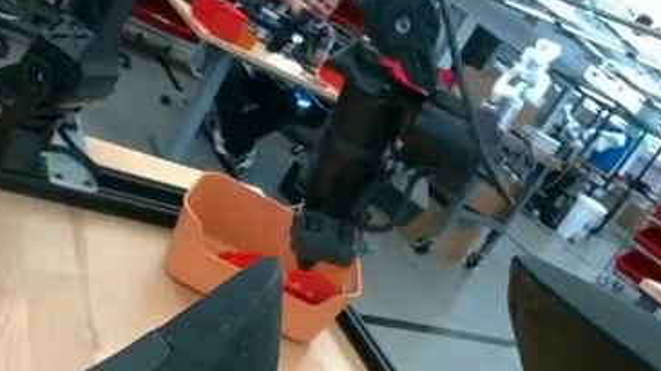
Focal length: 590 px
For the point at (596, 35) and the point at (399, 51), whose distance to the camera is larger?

My answer is the point at (596, 35).

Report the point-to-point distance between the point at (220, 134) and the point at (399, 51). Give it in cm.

300.3 cm

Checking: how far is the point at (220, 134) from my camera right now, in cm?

It's 336.3 cm away.

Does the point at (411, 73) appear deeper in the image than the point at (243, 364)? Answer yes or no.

Yes.

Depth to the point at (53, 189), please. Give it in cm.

Maybe 58.3 cm.

